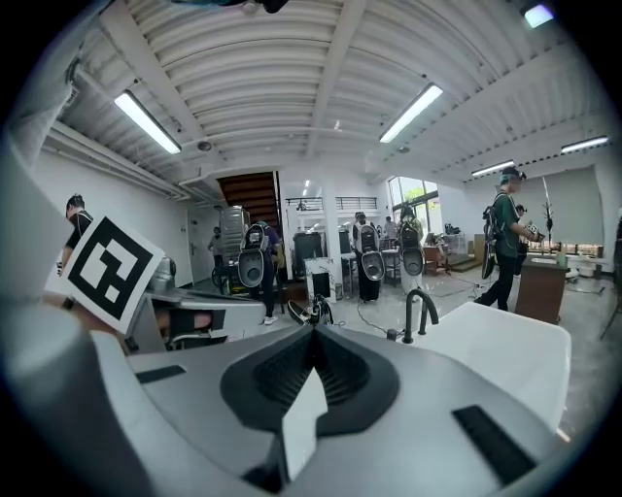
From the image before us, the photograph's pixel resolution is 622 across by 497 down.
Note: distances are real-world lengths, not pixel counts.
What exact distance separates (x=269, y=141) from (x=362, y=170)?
2031mm

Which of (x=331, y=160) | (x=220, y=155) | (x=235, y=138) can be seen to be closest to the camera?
(x=235, y=138)

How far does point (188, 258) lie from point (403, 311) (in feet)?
16.26

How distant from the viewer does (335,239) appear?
2.80 meters

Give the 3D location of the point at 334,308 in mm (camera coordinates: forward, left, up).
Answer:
(2306, -349, -956)

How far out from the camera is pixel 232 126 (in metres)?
1.63

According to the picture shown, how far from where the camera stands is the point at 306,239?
3.04 m

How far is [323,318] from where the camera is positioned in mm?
1691

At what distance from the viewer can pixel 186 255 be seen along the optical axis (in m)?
3.15

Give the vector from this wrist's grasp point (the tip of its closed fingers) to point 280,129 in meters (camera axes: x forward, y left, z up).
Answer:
(1.561, 0.456, 1.738)

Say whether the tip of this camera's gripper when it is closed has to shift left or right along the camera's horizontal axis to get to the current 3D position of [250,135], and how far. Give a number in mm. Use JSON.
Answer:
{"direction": "left", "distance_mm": 1034}

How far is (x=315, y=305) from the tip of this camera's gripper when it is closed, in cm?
186.7

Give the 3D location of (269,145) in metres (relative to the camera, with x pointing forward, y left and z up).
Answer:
(2.276, 0.803, 1.930)

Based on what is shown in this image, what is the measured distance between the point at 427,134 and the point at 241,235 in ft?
13.54

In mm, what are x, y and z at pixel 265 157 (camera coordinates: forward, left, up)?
(2518, 941, 1827)

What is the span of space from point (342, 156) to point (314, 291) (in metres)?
2.86

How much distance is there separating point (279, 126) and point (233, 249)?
93.91 inches

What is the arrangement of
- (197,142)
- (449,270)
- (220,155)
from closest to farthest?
(197,142)
(220,155)
(449,270)

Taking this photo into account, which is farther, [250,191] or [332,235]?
[250,191]

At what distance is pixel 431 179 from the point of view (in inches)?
132.32

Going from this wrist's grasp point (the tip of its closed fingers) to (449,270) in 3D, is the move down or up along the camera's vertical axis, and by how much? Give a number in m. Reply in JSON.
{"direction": "down", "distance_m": 0.515}

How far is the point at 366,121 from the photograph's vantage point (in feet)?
5.96

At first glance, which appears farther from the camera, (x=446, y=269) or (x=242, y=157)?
(x=446, y=269)

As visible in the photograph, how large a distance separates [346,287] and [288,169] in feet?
9.28

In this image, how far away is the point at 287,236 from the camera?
10.059ft

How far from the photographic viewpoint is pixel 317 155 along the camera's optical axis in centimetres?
272.9

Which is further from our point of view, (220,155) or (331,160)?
(331,160)
